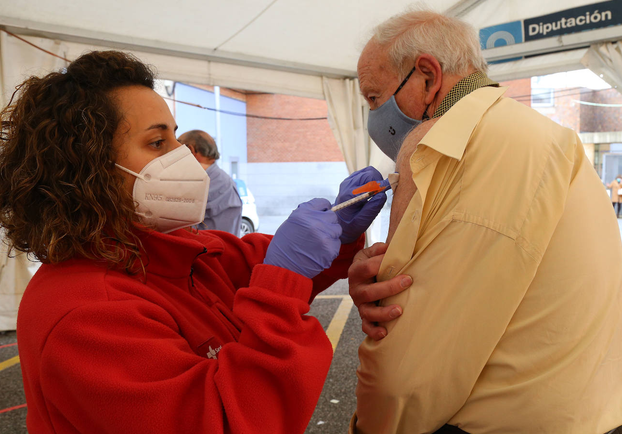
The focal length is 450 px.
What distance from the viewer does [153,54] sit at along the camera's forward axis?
4423 millimetres

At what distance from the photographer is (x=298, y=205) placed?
4.10 ft

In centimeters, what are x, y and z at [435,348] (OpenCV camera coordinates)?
(26, 28, 95)

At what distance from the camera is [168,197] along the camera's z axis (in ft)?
3.99

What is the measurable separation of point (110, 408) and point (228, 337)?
17.5 inches

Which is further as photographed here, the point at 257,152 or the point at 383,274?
the point at 257,152

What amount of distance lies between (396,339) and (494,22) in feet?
12.9

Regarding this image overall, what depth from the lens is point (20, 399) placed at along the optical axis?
2997 mm

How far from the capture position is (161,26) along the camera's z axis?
4009 millimetres

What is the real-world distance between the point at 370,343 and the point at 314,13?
3699 mm

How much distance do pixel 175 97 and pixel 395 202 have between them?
1432 cm

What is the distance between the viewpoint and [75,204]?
3.46ft

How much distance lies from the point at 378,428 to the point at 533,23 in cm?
402

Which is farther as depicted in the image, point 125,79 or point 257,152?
point 257,152

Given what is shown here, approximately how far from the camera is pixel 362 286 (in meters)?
1.16

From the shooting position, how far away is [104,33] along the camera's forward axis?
402 centimetres

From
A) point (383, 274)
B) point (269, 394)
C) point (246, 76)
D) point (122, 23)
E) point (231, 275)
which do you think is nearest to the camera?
point (269, 394)

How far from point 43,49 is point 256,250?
3.45 meters

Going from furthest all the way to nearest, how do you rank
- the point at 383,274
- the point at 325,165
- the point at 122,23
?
1. the point at 325,165
2. the point at 122,23
3. the point at 383,274

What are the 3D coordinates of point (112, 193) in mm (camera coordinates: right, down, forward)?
(-474, -56, 1084)

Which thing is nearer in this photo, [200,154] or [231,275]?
[231,275]

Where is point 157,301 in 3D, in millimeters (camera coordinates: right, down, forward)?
(-356, 195, 1049)

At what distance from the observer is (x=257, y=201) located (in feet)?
62.0
